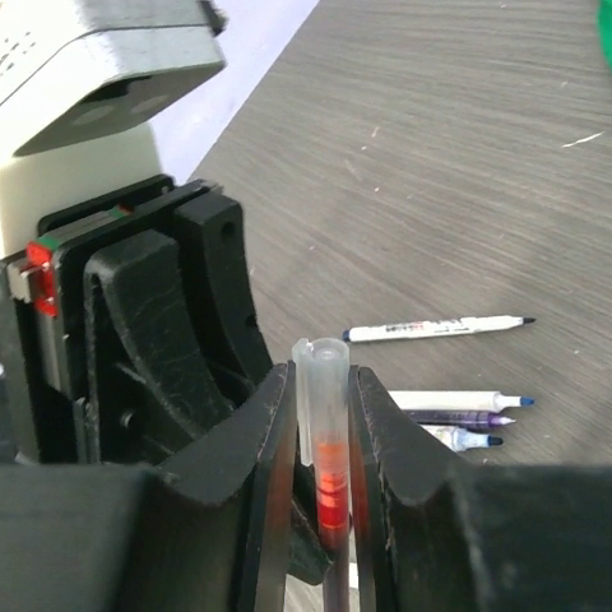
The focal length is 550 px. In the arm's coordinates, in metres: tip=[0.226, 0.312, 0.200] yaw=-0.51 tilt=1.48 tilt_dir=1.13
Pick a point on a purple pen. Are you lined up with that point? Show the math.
Purple pen: at (471, 420)
Where the gripper would land if it went straight down: (541, 514)
Error right in the picture ≈ -0.025 m
Error up in the picture ≈ 0.053 m
Picture right, in the arm's axes = (cos(yaw), sin(yaw)) = (cos(-0.51), sin(-0.51)) = (0.873, -0.488)
Picture up, in the arm's axes = (-sin(yaw), cos(yaw)) = (0.488, 0.873)
Move = error right · picture right + error up · picture up = -0.025 · (0.873, -0.488) + 0.053 · (0.488, 0.873) = (0.004, 0.058) m
Goal = tip + move = (0.226, 0.312) + (0.004, 0.058) = (0.230, 0.370) m
Length of the move = √(0.004² + 0.058²) = 0.058 m
Lined up (within 0.02 m)? 0.058 ≥ 0.02, so no
